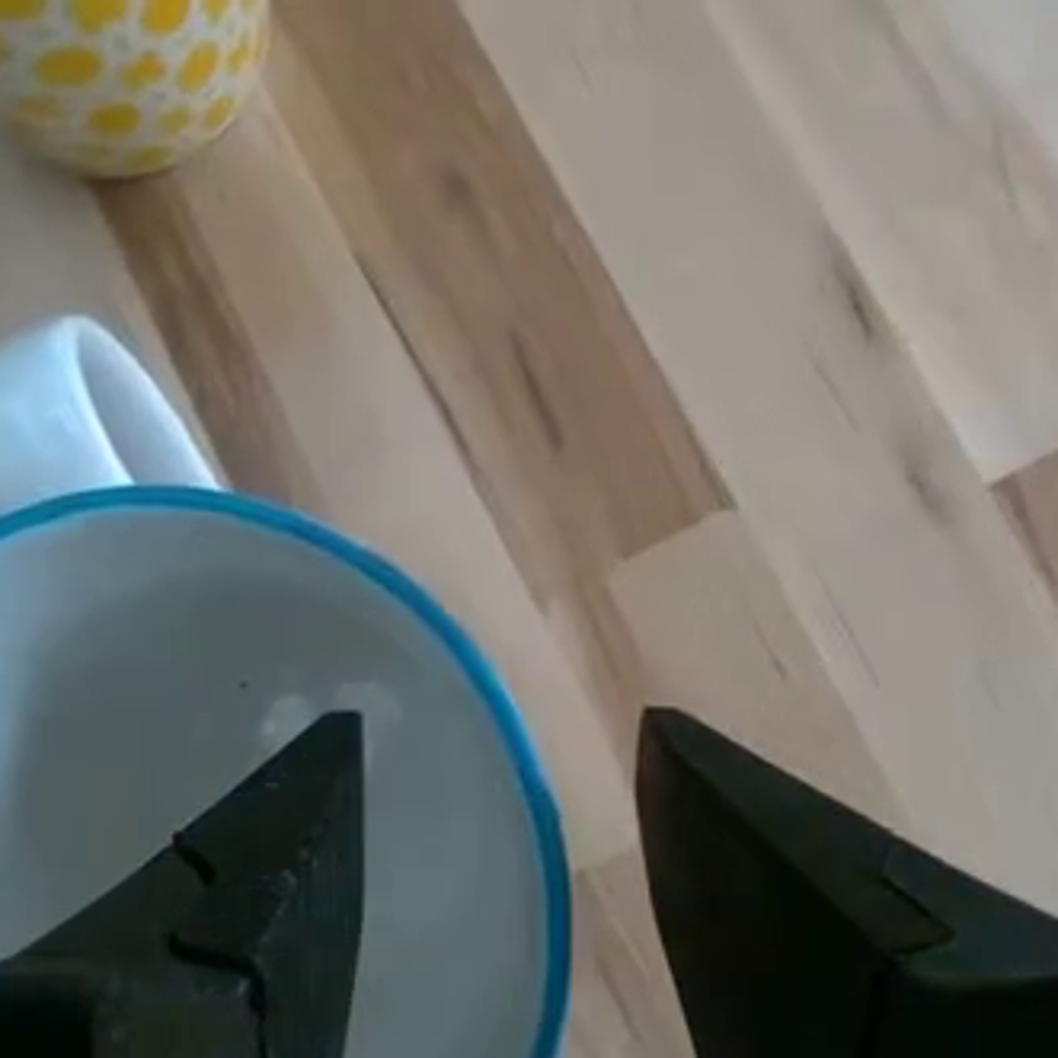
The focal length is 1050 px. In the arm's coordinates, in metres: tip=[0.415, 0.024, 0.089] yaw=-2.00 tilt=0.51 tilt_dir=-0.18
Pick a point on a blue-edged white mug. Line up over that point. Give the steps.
Blue-edged white mug: at (119, 640)
Where the gripper would land: (537, 738)
Offset right in the picture: about -0.048 m
Offset up in the picture: about 0.013 m
Picture right, in the arm's axes = (cos(yaw), sin(yaw)) = (cos(-2.00), sin(-2.00)) = (-0.416, -0.909)
Picture up, in the arm's axes = (-sin(yaw), cos(yaw)) = (0.909, -0.416)
Move = offset right * picture right + offset up * picture up = -0.048 * (-0.416, -0.909) + 0.013 * (0.909, -0.416) = (0.032, 0.038) m
Target = tip + move = (0.415, 0.024) + (0.032, 0.038) = (0.447, 0.062) m
Length of the move = sqrt(0.032^2 + 0.038^2) = 0.050 m
Lined up already (within 0.02 m)? 0.050 >= 0.02, so no
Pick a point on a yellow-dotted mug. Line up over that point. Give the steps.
Yellow-dotted mug: at (113, 78)
Where the gripper would land: (537, 738)
Offset right in the picture: about -0.070 m
Offset up in the picture: about 0.114 m
Picture right, in the arm's axes = (cos(yaw), sin(yaw)) = (cos(-2.00), sin(-2.00)) = (-0.416, -0.909)
Picture up, in the arm's axes = (-sin(yaw), cos(yaw)) = (0.909, -0.416)
Move = offset right * picture right + offset up * picture up = -0.070 * (-0.416, -0.909) + 0.114 * (0.909, -0.416) = (0.133, 0.016) m
Target = tip + move = (0.415, 0.024) + (0.133, 0.016) = (0.548, 0.040) m
Length of the move = sqrt(0.133^2 + 0.016^2) = 0.134 m
Lined up already (within 0.02 m)? 0.134 >= 0.02, so no
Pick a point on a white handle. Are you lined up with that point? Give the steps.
White handle: at (62, 420)
Where the gripper would land: (537, 738)
Offset right in the picture: about -0.048 m
Offset up in the picture: about 0.036 m
Picture right, in the arm's axes = (cos(yaw), sin(yaw)) = (cos(-2.00), sin(-2.00)) = (-0.416, -0.909)
Picture up, in the arm's axes = (-sin(yaw), cos(yaw)) = (0.909, -0.416)
Move = offset right * picture right + offset up * picture up = -0.048 * (-0.416, -0.909) + 0.036 * (0.909, -0.416) = (0.053, 0.029) m
Target = tip + move = (0.415, 0.024) + (0.053, 0.029) = (0.468, 0.053) m
Length of the move = sqrt(0.053^2 + 0.029^2) = 0.060 m
Lined up (within 0.02 m)? 0.060 >= 0.02, so no
